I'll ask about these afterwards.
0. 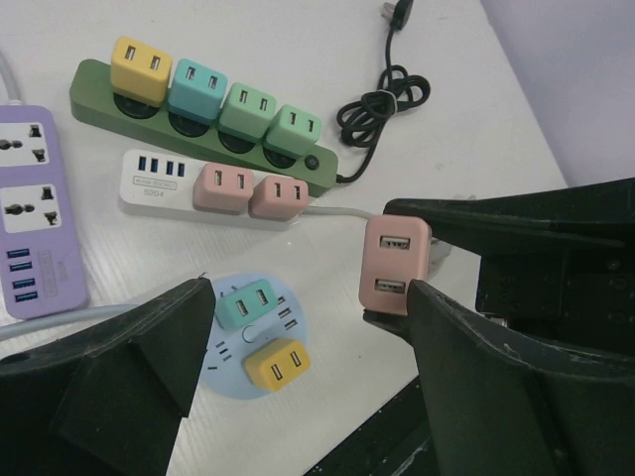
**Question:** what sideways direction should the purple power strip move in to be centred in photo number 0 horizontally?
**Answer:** right

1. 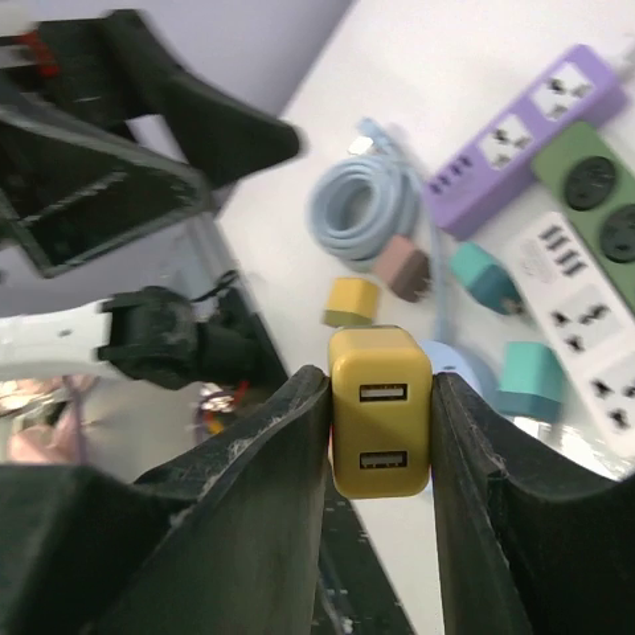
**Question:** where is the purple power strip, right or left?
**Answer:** right

